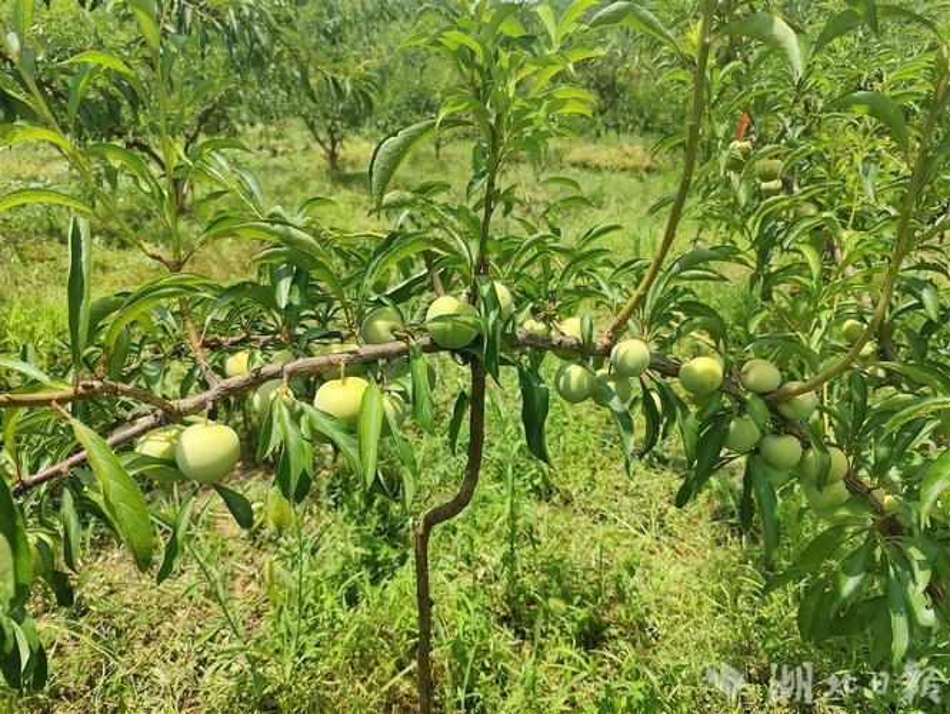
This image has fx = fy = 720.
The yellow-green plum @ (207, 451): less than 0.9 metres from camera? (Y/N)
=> Y
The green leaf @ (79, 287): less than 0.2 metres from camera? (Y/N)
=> N
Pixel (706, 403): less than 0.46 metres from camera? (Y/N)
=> N
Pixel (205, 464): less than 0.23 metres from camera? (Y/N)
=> N
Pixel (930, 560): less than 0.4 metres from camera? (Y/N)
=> N
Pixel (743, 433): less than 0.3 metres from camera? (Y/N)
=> N
